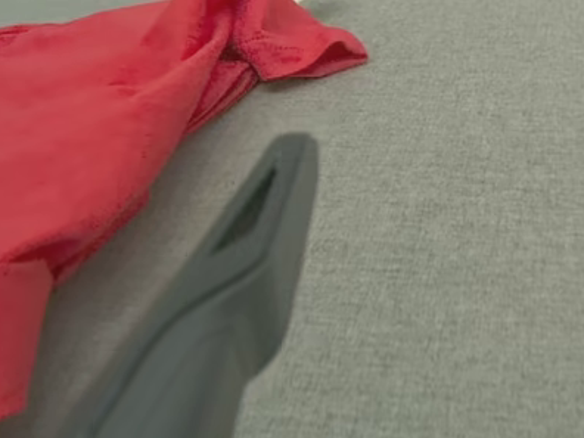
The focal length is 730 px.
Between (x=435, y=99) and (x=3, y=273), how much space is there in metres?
0.15

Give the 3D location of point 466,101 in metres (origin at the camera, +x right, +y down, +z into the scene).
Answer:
(0.065, -0.045, 0.267)

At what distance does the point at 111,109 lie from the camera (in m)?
0.24

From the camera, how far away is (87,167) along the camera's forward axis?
22.3cm

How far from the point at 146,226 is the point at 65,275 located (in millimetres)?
29

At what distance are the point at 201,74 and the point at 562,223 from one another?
0.14m

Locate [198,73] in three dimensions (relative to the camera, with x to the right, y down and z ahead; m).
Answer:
(-0.033, -0.052, 0.263)

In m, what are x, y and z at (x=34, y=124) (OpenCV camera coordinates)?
(-0.077, -0.030, 0.243)

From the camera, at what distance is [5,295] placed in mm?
198

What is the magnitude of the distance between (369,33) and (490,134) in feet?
0.35

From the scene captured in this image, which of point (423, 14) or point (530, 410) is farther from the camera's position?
point (423, 14)

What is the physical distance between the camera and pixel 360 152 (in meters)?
0.26

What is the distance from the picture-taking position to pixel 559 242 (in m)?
0.20

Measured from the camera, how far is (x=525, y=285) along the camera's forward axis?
196 mm

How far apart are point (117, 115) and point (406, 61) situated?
0.405 feet

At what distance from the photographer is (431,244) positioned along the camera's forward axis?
0.713ft

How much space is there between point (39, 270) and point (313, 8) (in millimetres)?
216

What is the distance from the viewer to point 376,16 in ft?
1.13

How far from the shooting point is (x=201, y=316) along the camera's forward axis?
8.0 centimetres
